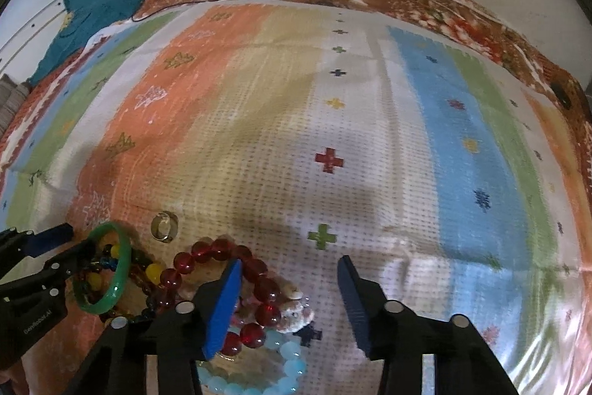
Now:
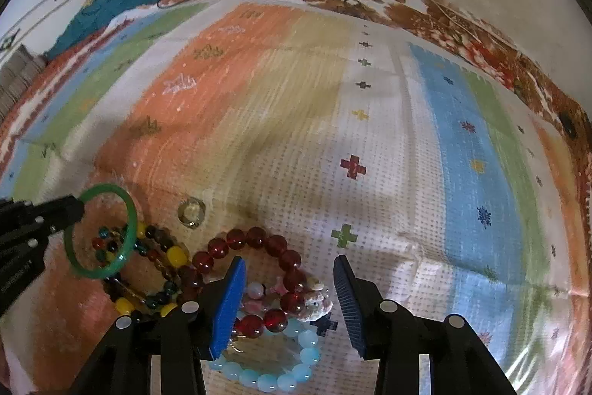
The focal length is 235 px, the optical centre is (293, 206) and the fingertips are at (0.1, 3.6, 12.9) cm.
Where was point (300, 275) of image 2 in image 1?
[272, 284]
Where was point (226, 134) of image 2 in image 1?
[196, 141]
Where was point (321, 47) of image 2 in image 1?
[293, 39]
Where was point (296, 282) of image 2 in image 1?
[269, 292]
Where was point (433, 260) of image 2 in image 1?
[426, 255]
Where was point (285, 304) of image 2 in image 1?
[261, 317]
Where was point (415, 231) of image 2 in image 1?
[404, 224]
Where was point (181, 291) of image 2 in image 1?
[161, 307]
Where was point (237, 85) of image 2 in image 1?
[206, 90]
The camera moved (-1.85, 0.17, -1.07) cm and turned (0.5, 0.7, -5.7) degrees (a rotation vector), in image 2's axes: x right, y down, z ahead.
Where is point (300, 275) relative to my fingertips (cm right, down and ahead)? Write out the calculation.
Match in image 1: (272, 284)
Lens distortion: small
With the camera's turn undone = (272, 284) rotated by (-0.5, -0.7, 5.7) degrees = (261, 284)
Disparity in x = 261 - 300 = -39 px
Pixels from centre = 261 - 293 = -32 px
Depth = (focal length * move right - pixels from centre * move ahead) / disparity = (235 * (-1.85) - (-32) * (-1.07)) / (-39) = (-434.75 - 34.24) / (-39) = -468.99 / (-39) = 12.0 cm
Right of the camera = (x - centre x) * depth / focal length = (300 - 293) * 12.0 / 235 = 0.4 cm
Down from the camera = (y - centre y) * depth / focal length = (275 - 206) * 12.0 / 235 = 3.5 cm
From the fingertips = (right, down, depth) - fingertips = (0.4, 3.5, 12.0) - (0.1, 3.6, 12.9) = (0.3, -0.1, -0.9) cm
Between the fingers? yes
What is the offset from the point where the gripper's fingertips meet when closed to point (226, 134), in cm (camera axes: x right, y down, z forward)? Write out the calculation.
Match in image 1: (196, 141)
Lens distortion: too large to triangulate
Depth by eye ≈ 17.3 cm
Right of the camera ≈ -5.3 cm
Down from the camera ≈ -5.6 cm
From the fingertips = (right, down, depth) - fingertips = (-5.3, -5.6, 17.3) - (0.1, 3.6, 12.9) = (-5.4, -9.2, 4.4) cm
Between the fingers? no
